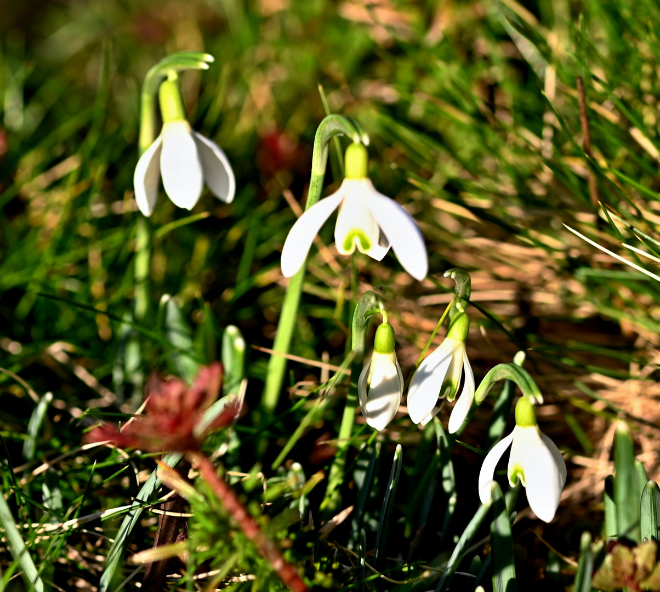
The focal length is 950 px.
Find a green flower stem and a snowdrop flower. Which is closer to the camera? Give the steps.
Green flower stem: at (295, 281), depth: about 28.0 cm
Snowdrop flower: at (358, 223), depth: about 23.7 cm
Comparison: 23.7 < 28.0
Closer to the camera: snowdrop flower
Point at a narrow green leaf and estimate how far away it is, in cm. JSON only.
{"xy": [129, 527], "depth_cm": 24.6}
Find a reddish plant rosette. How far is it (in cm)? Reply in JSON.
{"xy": [174, 414], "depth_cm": 20.0}
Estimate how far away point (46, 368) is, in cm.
35.1
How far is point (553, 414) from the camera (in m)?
0.34
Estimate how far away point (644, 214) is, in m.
0.34
